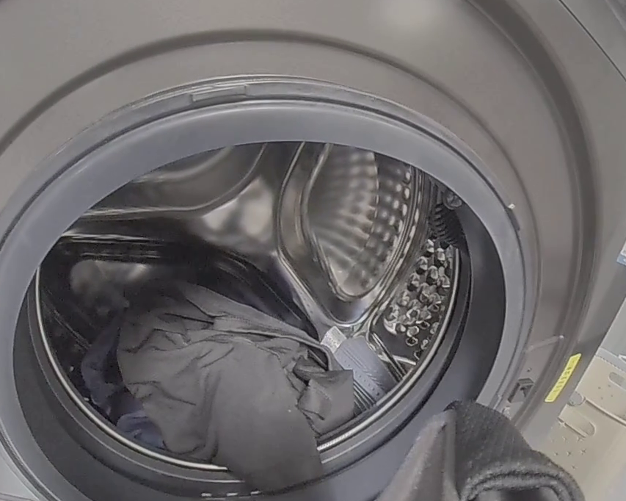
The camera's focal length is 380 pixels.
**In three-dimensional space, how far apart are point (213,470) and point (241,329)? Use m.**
0.134 m

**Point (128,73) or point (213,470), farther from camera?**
point (213,470)

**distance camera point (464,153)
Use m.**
0.169 m

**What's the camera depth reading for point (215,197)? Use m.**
0.431 m

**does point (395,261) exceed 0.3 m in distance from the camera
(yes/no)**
yes

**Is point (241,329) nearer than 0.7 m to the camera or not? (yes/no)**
yes

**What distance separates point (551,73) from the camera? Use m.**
0.160 m

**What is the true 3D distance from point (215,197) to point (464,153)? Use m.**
0.317 m

